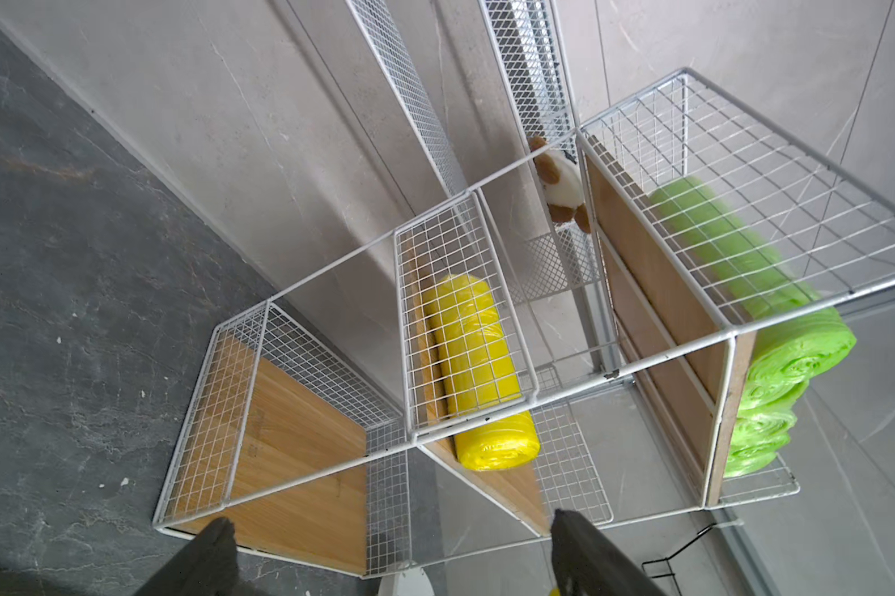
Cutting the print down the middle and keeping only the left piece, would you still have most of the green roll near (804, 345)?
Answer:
No
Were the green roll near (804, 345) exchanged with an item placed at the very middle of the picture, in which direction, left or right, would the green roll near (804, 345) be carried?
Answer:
Left
